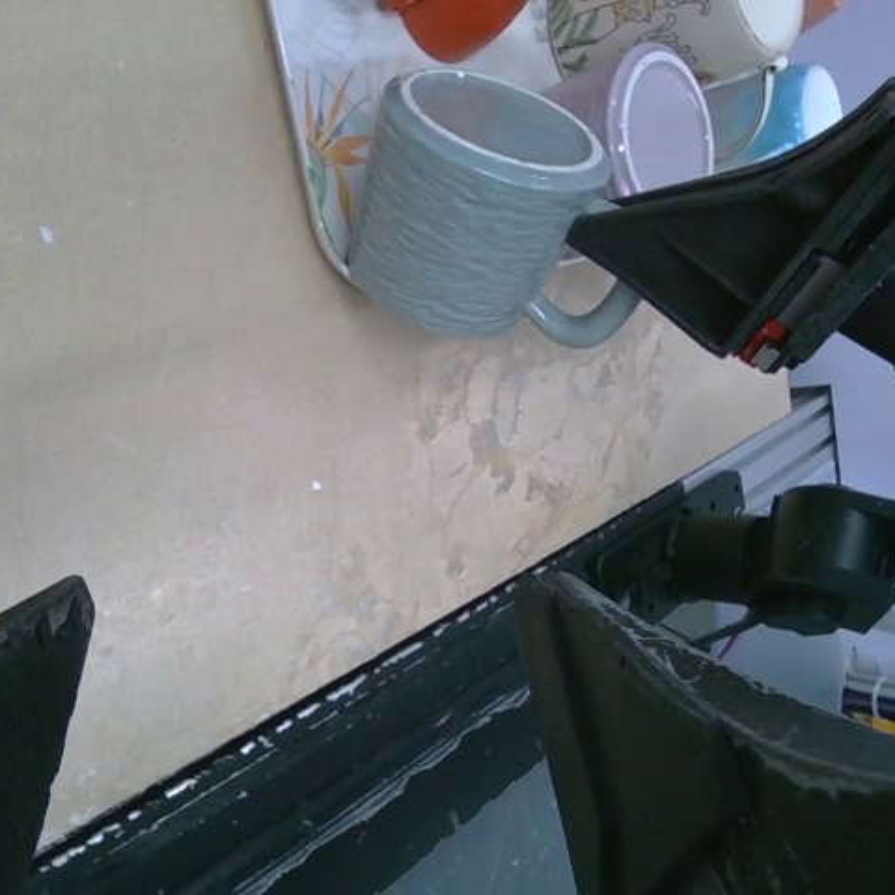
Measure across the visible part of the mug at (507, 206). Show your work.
Physical size ≈ 10.9 cm
Edge pixels: (479, 336), (533, 94)
Size in pixels = √((533 - 479)² + (336 - 94)²) = 248 px
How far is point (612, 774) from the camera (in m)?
0.114
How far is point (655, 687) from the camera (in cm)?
9.5
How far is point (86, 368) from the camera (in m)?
0.322
